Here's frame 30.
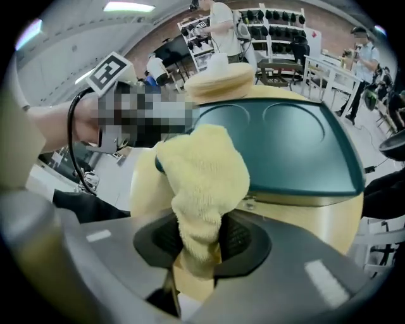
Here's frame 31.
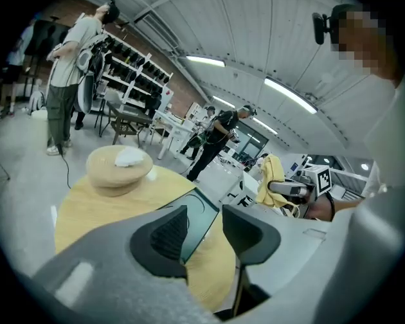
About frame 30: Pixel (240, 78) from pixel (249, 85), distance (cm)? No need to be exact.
Approx. 6 cm
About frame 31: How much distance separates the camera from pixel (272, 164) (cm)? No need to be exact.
Approx. 22 cm
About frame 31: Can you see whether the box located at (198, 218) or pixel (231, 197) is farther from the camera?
Pixel (231, 197)
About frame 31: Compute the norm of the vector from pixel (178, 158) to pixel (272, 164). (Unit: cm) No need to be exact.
Approx. 243 cm
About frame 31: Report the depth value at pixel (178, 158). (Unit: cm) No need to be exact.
Approx. 251 cm
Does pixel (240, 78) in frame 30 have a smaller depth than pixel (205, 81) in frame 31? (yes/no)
Yes
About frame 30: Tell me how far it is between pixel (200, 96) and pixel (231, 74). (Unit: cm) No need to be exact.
Approx. 11 cm
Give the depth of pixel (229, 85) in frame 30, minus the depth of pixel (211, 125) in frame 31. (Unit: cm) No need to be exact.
-138 cm
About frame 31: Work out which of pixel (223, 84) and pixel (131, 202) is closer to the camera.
Pixel (131, 202)
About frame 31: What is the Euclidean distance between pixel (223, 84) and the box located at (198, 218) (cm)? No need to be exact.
Approx. 476 cm
